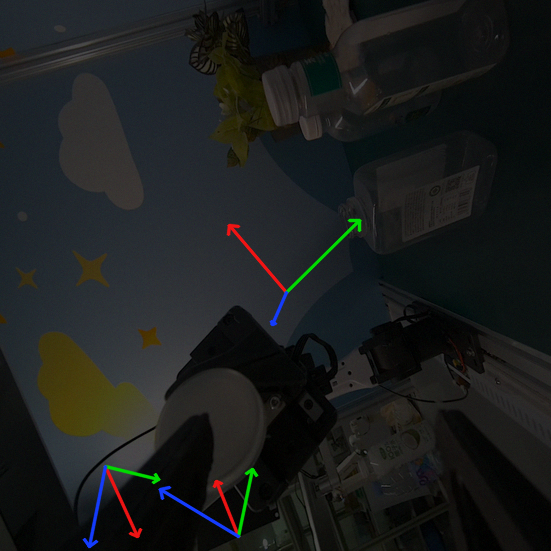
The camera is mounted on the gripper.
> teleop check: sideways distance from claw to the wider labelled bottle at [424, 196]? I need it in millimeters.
107 mm right.
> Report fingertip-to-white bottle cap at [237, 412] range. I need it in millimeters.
62 mm.
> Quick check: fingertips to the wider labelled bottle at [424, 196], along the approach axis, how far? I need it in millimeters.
244 mm.
